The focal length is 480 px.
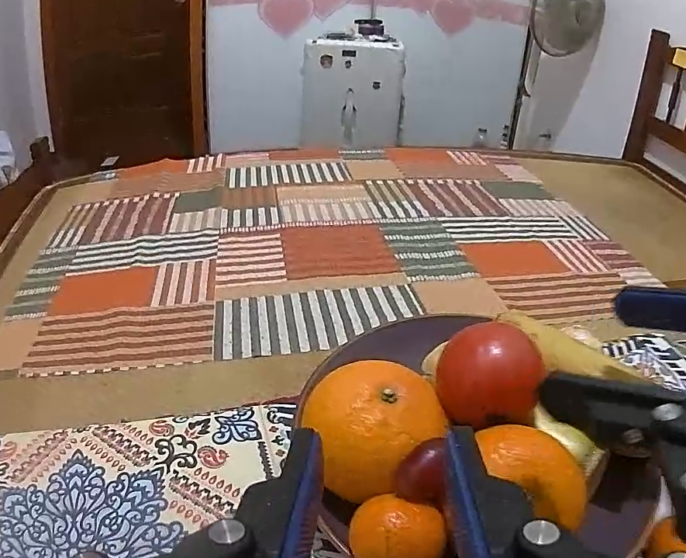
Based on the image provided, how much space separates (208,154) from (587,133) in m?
1.625

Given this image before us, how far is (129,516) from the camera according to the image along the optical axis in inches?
8.04

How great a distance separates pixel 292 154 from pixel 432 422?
43.77 inches

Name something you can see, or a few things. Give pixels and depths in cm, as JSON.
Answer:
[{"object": "dark red grape", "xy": [422, 469], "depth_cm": 16.3}, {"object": "small mandarin", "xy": [398, 535], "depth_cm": 15.2}, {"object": "red tomato", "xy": [491, 372], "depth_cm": 18.9}, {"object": "dark plate", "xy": [378, 341], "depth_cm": 28.8}, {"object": "patterned cloth", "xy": [76, 504], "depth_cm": 20.5}]

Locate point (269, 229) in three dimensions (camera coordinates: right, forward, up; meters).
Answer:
(-0.134, 0.862, 0.091)

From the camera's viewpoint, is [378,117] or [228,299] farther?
[378,117]

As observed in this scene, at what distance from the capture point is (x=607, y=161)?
1.466 metres

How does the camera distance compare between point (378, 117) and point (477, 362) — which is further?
point (378, 117)

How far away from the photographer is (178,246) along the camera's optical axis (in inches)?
31.76

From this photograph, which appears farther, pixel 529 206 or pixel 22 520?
pixel 529 206

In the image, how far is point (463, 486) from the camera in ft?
0.294

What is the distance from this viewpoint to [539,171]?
1.238 metres

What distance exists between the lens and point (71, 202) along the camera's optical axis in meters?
0.988

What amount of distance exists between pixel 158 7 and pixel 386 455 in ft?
8.525

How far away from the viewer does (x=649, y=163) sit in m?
1.416

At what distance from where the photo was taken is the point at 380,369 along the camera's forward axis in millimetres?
205

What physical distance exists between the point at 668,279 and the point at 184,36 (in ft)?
7.858

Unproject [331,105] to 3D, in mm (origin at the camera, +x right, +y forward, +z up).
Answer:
(-50, 1649, 628)
